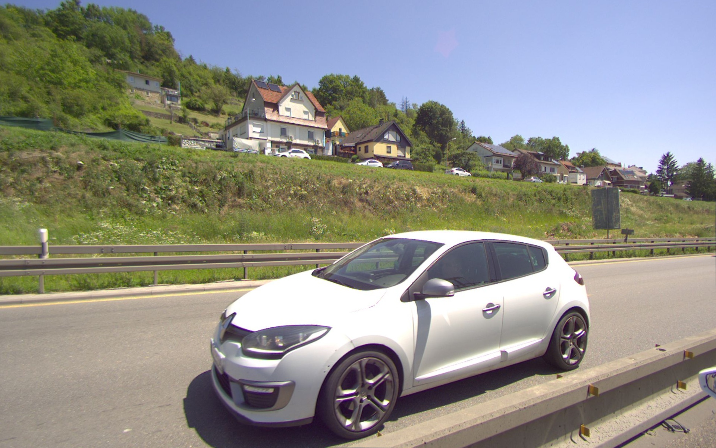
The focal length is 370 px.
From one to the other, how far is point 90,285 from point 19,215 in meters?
9.57

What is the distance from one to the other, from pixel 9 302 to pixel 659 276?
52.2 feet

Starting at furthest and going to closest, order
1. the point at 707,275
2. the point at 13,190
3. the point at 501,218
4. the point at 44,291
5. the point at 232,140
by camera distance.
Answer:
the point at 501,218 → the point at 232,140 → the point at 13,190 → the point at 707,275 → the point at 44,291

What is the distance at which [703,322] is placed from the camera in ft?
19.6

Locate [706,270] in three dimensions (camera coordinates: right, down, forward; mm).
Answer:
(11931, 1467, 12675)

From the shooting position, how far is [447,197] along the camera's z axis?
1502 inches

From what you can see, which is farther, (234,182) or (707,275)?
(234,182)

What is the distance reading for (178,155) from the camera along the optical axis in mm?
24140

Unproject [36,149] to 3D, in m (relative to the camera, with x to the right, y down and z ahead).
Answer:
(-16.82, -3.83, 19.04)

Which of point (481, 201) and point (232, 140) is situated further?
point (481, 201)

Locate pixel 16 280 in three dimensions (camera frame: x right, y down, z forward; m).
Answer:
(-7.09, 1.06, 7.56)

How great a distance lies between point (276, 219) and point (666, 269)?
694 inches

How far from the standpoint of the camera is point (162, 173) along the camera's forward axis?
69.5ft

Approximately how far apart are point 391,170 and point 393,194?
27.2 feet

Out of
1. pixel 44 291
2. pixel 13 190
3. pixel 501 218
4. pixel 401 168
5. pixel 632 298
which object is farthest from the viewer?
pixel 401 168

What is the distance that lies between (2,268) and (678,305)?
506 inches

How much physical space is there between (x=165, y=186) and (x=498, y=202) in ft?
108

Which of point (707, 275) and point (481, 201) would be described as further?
point (481, 201)

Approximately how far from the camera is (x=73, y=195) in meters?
17.8

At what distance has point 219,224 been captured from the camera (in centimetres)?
1808

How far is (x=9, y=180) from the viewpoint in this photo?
1679cm

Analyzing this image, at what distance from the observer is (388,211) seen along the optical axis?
30.2m

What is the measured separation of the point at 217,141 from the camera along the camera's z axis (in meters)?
53.7
